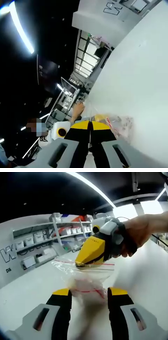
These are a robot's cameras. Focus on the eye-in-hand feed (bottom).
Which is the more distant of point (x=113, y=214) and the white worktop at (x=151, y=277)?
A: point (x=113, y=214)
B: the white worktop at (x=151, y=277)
A
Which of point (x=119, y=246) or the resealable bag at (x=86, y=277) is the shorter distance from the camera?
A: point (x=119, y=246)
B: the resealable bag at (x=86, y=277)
B
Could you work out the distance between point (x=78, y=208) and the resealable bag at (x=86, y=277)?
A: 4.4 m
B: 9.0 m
A
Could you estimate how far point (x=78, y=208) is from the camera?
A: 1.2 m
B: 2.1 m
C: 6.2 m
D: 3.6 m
D
